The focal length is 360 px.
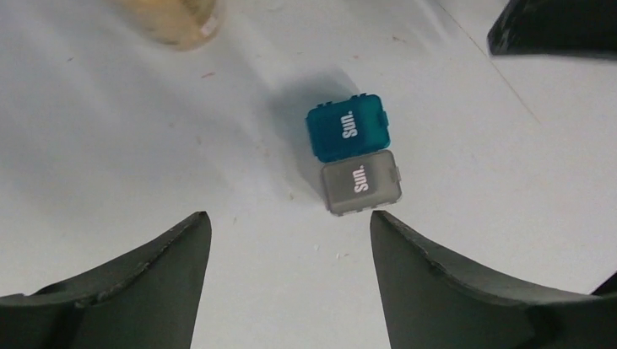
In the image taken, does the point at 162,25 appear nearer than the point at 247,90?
Yes

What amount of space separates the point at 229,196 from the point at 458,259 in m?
0.142

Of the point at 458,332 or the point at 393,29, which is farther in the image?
the point at 393,29

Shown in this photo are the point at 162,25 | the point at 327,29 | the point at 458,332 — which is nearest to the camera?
the point at 458,332

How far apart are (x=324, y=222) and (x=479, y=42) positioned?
13.5cm

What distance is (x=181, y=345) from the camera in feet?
0.362

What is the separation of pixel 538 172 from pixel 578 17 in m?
0.095

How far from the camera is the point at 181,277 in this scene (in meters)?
0.110

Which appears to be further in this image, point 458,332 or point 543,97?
point 543,97

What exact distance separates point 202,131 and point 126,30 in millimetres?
73

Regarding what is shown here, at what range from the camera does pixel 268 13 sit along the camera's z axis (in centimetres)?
20.5

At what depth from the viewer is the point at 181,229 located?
11.9cm

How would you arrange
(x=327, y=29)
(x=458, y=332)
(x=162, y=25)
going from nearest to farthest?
1. (x=458, y=332)
2. (x=162, y=25)
3. (x=327, y=29)

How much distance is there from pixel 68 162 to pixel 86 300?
0.588 feet

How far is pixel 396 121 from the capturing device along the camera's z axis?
0.210 metres

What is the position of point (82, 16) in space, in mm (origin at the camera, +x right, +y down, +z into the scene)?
(-131, -92, 203)

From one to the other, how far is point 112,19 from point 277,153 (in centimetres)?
12.2

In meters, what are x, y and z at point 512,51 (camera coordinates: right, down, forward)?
(0.096, -0.058, 0.174)

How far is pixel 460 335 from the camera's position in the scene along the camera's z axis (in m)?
0.070

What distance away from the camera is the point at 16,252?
20.8cm

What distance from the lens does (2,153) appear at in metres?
0.205

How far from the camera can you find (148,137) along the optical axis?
0.207m

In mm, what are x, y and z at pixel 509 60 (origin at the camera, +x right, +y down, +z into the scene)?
(114, -65, 210)
